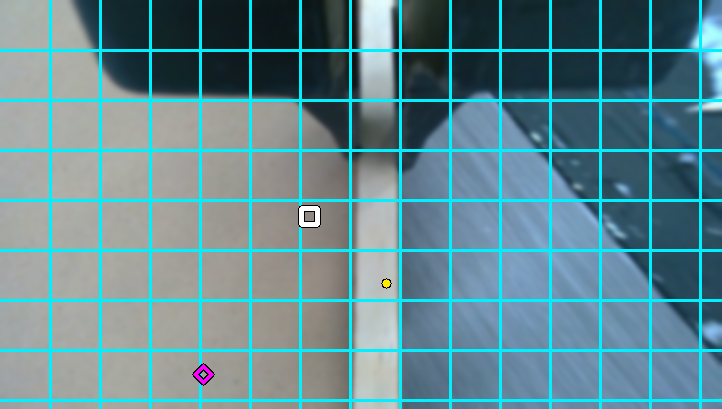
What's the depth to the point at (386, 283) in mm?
122mm

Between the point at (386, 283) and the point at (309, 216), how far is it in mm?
67mm

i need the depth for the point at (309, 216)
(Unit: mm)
176mm

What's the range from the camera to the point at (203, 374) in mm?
157mm

